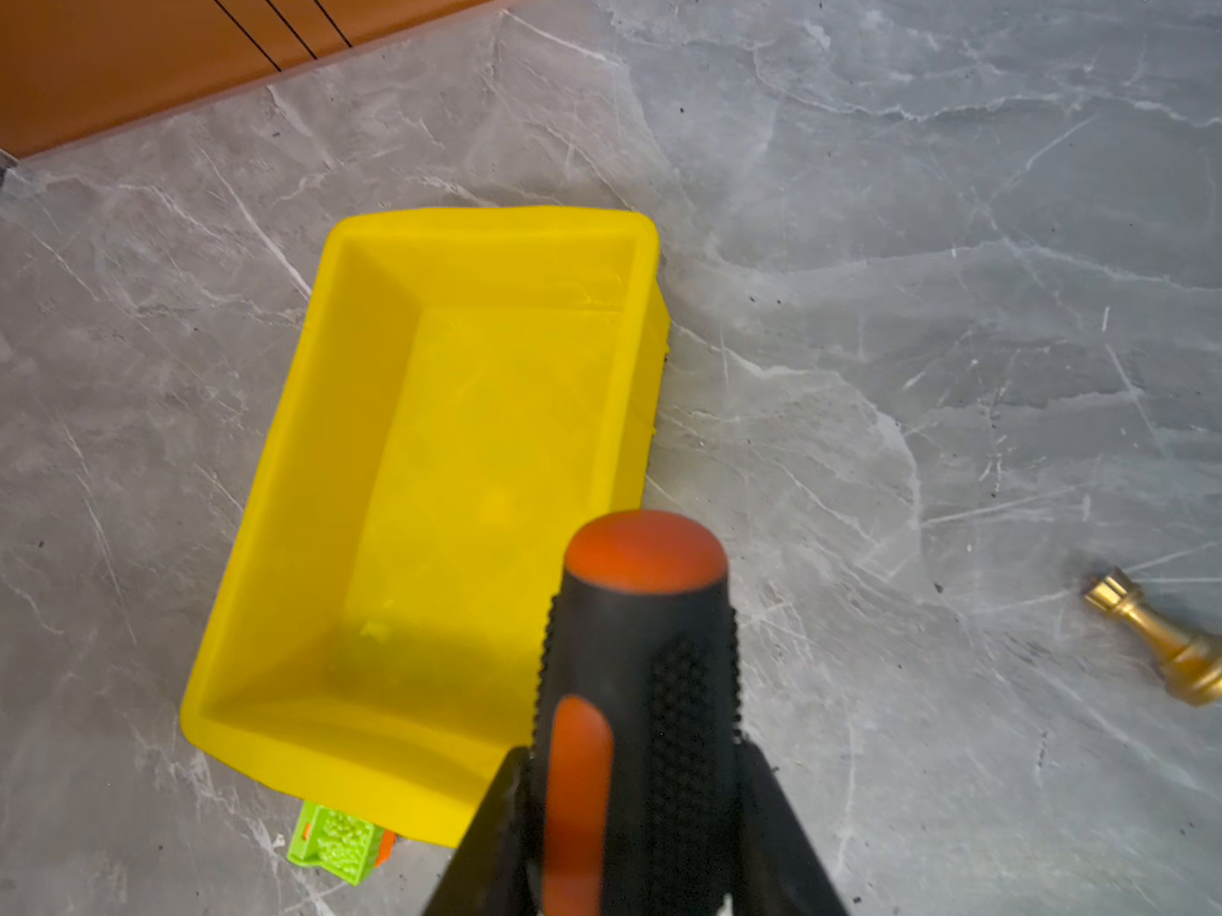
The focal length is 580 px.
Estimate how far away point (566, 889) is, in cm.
7.3
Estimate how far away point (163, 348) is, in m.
0.423
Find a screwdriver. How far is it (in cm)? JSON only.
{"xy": [640, 659], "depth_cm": 7.2}
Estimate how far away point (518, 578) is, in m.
0.301
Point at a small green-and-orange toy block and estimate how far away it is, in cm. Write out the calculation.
Location: (336, 841)
Endpoints: (295, 829), (384, 861)
Size in the image = √((384 − 295)² + (861 − 829)²) = 95 px
True size ≈ 4.4 cm
Distance from the camera = focal length × true size ÷ size in the image = 580 × 4.4 ÷ 95 = 26.9 cm
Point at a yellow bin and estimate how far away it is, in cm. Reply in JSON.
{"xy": [491, 217], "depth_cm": 27.5}
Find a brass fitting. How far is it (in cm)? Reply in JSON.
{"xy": [1166, 645], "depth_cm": 21.4}
